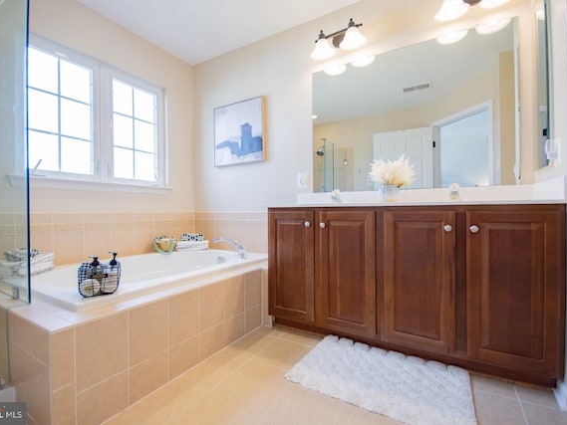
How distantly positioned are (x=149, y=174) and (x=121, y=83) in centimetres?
82

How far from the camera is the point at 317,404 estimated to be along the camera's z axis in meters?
1.21

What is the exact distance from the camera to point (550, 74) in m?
1.39

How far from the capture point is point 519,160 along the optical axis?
64.4 inches

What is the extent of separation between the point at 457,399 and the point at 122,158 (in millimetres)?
2768

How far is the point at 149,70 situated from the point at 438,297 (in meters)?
2.90

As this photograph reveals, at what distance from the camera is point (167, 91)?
2.71 metres

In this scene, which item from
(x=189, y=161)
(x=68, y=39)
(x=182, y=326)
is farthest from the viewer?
(x=189, y=161)

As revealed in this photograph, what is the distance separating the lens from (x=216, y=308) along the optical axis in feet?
5.35

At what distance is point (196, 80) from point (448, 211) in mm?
2731

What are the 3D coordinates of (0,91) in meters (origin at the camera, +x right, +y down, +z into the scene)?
(-1.57, -0.67, 1.49)

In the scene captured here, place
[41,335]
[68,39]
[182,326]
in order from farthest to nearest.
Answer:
[68,39] → [182,326] → [41,335]

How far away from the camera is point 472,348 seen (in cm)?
134

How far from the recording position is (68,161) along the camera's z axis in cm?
202

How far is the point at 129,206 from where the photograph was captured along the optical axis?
93.1 inches

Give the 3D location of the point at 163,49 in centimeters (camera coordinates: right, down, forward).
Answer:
(-115, -158, 263)

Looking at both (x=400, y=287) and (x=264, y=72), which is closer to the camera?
(x=400, y=287)

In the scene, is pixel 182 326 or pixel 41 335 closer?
pixel 41 335

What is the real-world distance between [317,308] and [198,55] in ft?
8.62

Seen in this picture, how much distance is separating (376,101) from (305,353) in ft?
5.92

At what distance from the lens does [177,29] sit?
2.34m

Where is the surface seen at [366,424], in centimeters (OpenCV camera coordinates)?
(32, 83, 110)

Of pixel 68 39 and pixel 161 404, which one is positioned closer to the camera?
pixel 161 404
